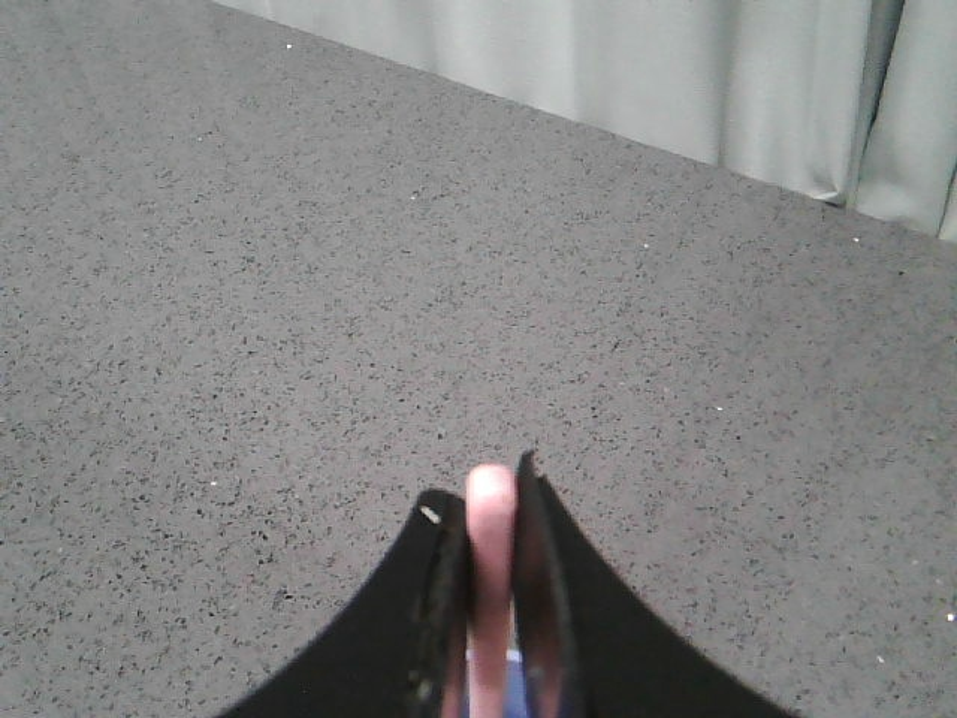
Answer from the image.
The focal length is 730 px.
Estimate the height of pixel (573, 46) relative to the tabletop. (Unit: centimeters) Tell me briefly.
It's 5.8 cm up.
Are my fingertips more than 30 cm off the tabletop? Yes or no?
No.
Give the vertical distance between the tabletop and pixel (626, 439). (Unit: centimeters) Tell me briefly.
Its height is 0.0 cm.
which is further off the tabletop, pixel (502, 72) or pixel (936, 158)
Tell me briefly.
Pixel (936, 158) is higher.
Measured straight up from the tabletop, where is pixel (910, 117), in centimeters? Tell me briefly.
Its height is 7.7 cm.
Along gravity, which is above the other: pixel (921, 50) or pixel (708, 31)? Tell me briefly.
Pixel (921, 50) is higher.
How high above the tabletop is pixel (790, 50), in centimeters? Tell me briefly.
It's 8.8 cm up.
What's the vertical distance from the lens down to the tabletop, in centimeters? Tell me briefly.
The camera is at 33.0 cm.
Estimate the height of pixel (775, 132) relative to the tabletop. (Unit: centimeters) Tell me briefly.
It's 3.2 cm up.
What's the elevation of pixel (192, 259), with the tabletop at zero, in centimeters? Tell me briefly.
It's 0.0 cm up.
